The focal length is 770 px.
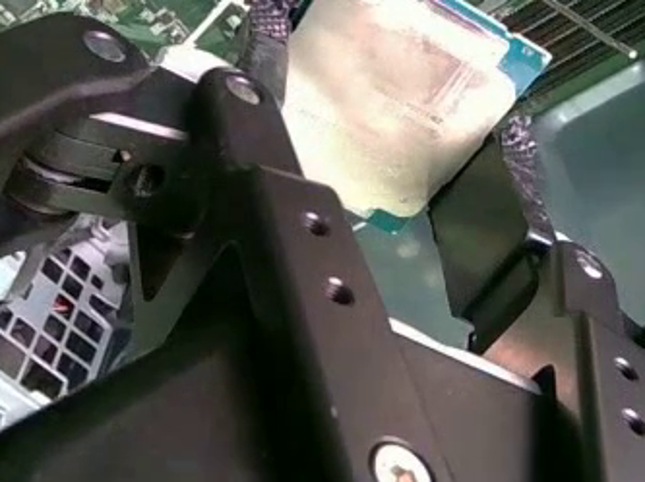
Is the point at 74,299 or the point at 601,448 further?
the point at 74,299

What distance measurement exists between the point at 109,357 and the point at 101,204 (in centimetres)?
28.2

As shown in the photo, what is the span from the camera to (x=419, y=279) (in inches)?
11.99

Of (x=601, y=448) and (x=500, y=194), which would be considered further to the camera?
(x=500, y=194)

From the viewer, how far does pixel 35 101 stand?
89mm

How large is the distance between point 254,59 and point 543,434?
2.99 inches

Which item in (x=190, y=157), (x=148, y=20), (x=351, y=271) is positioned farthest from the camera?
(x=148, y=20)

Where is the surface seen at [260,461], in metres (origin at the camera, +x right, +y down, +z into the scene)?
(-0.005, 0.019, 0.069)

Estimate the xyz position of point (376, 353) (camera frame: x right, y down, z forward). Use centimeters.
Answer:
(0.5, 1.1, 7.6)

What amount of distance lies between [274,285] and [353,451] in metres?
0.021

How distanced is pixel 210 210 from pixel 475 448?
43mm

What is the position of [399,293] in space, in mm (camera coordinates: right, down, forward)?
(30, 20, 305)

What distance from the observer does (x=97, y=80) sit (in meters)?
0.098

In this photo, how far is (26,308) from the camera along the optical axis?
0.343m

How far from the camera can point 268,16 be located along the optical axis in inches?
5.39

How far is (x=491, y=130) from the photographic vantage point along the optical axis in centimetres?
14.8

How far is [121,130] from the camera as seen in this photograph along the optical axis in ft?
0.336

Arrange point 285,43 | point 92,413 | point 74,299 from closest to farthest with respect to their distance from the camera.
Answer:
1. point 92,413
2. point 285,43
3. point 74,299

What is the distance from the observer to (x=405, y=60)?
5.56 inches

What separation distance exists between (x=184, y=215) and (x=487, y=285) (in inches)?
2.13

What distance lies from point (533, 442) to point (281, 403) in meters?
0.033

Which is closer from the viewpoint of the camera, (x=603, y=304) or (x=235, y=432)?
(x=235, y=432)

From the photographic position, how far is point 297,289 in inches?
3.07
